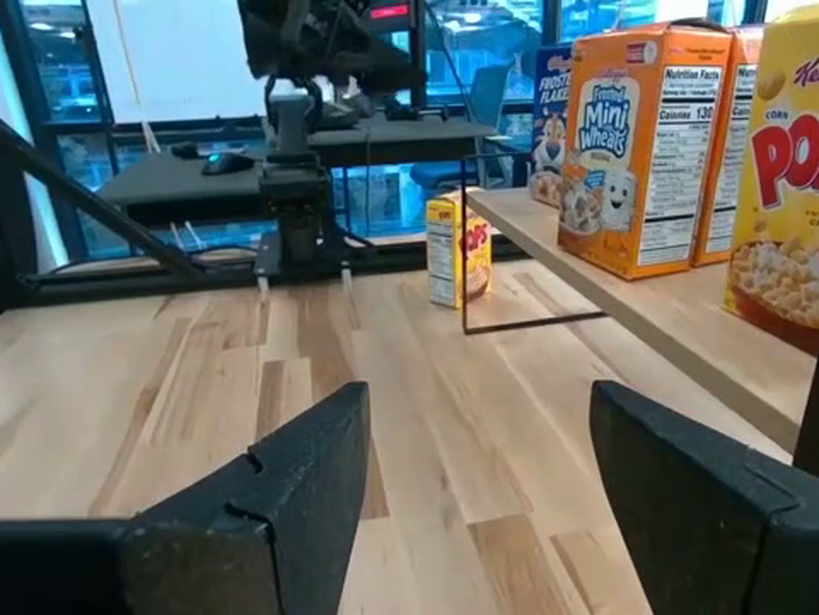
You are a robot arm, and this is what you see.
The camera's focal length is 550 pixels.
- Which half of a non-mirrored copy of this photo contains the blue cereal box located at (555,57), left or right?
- Right.
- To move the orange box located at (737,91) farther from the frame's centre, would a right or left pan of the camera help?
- Left.
